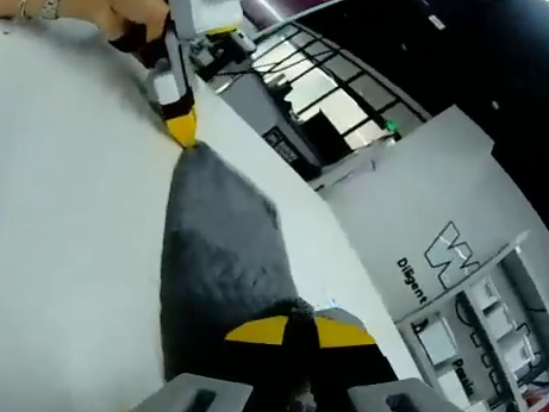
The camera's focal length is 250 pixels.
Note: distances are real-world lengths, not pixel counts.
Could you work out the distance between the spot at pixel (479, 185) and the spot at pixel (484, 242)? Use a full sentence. From the spot at pixel (479, 185) to the spot at pixel (484, 242) it is 0.63m.
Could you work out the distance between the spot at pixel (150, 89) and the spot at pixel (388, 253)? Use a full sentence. From the spot at pixel (150, 89) to the spot at pixel (388, 253) it is 2.66m.
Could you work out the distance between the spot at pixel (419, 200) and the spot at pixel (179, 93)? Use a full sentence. From the spot at pixel (419, 200) to the spot at pixel (179, 93) it is 2.72m.
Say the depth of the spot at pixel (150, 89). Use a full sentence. Relative to the camera, the spot at pixel (150, 89) sits at a depth of 0.23m.
